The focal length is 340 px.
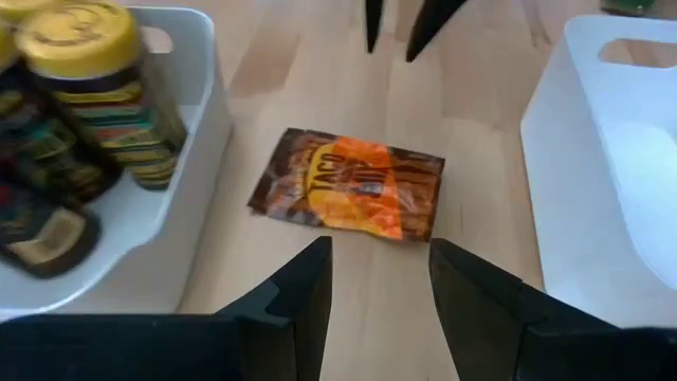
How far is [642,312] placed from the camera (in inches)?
5.82

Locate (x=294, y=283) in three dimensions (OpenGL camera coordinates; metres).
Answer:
(-0.010, -0.019, -0.073)

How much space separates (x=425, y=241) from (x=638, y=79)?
0.682ft

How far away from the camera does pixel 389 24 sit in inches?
14.07

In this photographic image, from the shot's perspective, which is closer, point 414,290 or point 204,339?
point 204,339

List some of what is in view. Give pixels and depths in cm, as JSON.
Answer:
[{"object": "crinkled brown-orange spice packet", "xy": [349, 198], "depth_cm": 23.3}]

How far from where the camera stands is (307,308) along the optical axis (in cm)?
6.9

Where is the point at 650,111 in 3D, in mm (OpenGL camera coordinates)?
(249, 67, -274)

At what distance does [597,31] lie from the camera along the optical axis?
231 millimetres

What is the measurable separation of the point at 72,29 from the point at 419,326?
0.230 metres

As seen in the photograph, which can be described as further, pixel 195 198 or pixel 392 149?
pixel 392 149

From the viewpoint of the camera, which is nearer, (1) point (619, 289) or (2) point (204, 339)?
(2) point (204, 339)

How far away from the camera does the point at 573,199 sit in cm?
18.7

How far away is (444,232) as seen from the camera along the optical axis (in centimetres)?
22.8

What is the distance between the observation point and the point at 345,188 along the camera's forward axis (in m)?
0.237

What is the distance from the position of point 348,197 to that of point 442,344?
0.106 meters

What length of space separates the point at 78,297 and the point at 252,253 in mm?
103

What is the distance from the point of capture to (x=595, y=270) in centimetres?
16.1
